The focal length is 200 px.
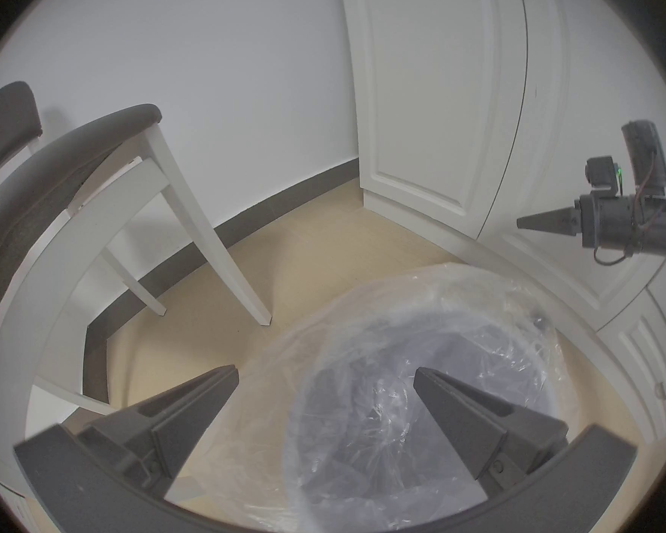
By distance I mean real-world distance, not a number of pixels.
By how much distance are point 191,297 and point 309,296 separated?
0.373 meters

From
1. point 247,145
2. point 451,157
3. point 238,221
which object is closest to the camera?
point 451,157

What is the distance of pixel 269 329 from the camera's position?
42.2 centimetres

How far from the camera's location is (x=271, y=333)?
0.414 metres

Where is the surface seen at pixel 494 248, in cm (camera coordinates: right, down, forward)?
(38.7, -4.6, 39.0)

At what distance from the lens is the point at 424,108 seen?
0.333 meters

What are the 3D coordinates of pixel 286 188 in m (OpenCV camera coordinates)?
(-0.169, -0.289, 0.680)

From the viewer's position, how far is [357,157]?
829 mm

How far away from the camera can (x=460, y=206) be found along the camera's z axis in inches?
16.32

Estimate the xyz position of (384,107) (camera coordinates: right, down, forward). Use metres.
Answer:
(0.130, -0.396, 0.399)

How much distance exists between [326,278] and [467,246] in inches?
15.28

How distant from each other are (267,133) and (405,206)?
0.483 m

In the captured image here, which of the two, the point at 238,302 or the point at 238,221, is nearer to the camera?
the point at 238,302

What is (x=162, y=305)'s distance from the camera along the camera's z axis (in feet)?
1.504

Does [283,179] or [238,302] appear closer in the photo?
[238,302]

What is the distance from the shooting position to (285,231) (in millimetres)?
659

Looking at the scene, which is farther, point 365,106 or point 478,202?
point 365,106

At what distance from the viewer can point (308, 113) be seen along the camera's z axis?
1.858 ft

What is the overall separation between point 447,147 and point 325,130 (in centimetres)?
47.2

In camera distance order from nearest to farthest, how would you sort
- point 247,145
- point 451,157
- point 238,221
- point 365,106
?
1. point 451,157
2. point 365,106
3. point 247,145
4. point 238,221

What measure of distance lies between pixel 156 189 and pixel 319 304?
38.2 cm

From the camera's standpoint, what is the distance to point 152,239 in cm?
43.8

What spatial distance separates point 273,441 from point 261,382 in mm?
118
